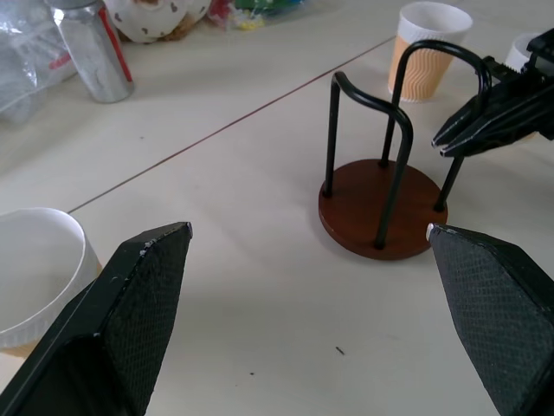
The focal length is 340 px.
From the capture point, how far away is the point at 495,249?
0.244ft

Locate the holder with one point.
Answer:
[380,209]

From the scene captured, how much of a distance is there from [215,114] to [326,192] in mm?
160

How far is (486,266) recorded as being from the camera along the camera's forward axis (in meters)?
0.075

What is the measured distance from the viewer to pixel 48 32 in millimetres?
344

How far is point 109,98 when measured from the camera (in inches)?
14.53

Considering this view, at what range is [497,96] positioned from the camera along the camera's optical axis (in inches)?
7.74

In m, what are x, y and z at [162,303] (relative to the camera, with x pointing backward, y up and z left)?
(-0.078, -0.021, 0.026)

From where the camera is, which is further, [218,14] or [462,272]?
[218,14]

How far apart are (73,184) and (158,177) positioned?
7.6 centimetres

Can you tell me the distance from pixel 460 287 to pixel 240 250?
0.190 meters

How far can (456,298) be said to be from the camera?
0.087 m

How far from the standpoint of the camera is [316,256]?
0.257 m

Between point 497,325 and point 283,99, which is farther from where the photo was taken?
point 283,99

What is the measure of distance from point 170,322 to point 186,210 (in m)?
0.211

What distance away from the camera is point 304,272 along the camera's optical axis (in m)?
0.250

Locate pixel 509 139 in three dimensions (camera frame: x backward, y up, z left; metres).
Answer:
(-0.199, 0.041, -0.137)

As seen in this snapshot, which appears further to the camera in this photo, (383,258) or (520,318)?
(383,258)
